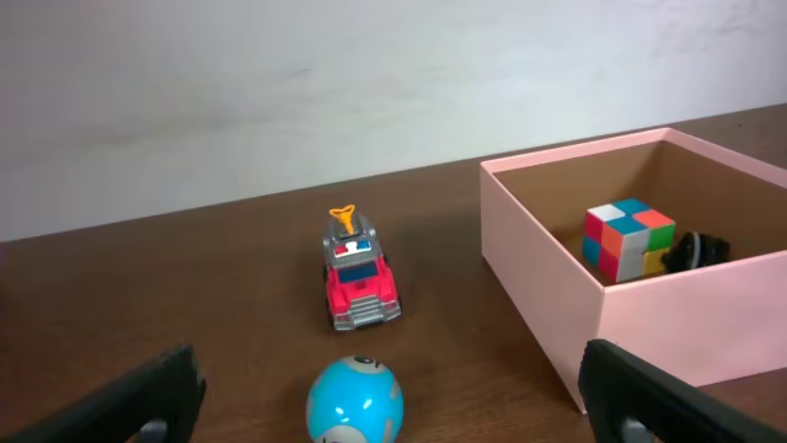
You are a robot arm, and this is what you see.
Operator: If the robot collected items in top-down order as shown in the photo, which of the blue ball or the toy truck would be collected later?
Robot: the blue ball
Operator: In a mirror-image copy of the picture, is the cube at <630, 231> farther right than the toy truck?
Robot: no
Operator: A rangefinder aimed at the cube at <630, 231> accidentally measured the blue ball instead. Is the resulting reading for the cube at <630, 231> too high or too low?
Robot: too low
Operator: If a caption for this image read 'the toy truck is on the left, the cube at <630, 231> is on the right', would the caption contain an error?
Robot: no
